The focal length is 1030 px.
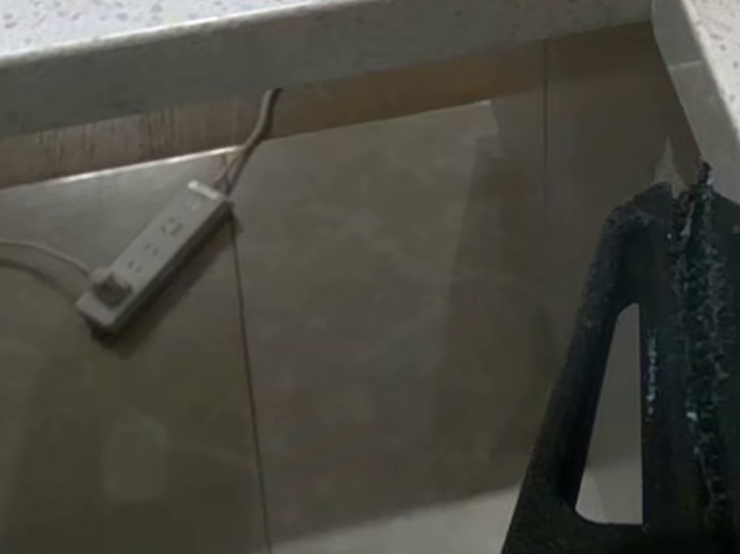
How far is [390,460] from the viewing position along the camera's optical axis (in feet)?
3.870

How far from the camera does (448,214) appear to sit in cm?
132.8

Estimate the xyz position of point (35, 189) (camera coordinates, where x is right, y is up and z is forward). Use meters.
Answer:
(-0.415, 0.113, 1.437)

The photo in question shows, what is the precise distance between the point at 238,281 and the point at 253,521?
0.304 meters

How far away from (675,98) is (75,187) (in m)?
1.171

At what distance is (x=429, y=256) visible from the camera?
4.268ft

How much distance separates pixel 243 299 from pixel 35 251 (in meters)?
0.275

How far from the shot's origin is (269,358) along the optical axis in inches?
49.82

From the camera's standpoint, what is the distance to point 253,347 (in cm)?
127.6

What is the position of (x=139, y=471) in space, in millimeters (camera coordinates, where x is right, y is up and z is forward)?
(-245, -216, 1218)

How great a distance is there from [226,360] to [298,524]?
0.224m

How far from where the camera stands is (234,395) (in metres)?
1.248

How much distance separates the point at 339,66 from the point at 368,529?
0.843 meters

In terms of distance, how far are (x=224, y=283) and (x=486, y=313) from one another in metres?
0.324

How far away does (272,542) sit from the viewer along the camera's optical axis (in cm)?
115.5

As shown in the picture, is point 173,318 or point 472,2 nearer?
point 472,2

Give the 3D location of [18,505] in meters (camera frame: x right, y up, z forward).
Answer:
(-0.371, -0.249, 1.221)

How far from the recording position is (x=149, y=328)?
1308mm

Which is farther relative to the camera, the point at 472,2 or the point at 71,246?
the point at 71,246

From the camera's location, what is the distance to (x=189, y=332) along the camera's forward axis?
51.09 inches
